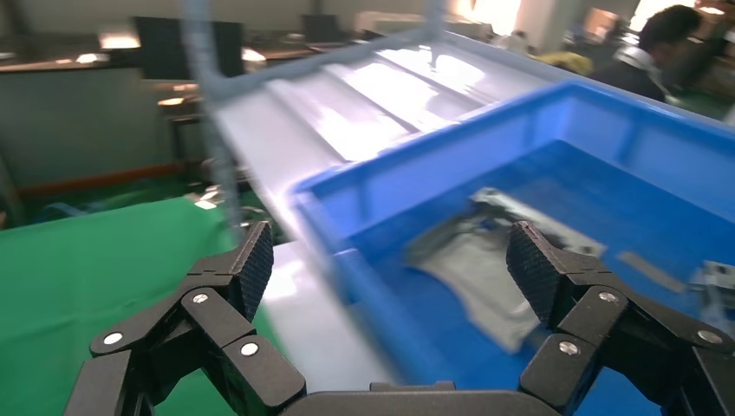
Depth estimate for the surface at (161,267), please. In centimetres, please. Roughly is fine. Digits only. 65
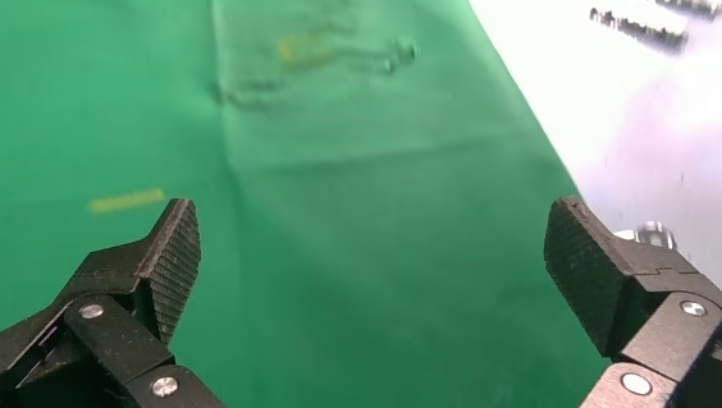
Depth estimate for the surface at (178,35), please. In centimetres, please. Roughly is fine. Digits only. 50
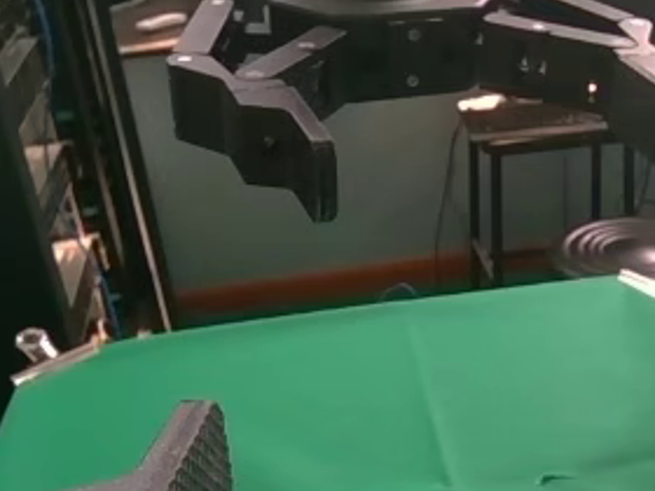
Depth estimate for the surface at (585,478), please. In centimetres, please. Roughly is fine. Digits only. 67
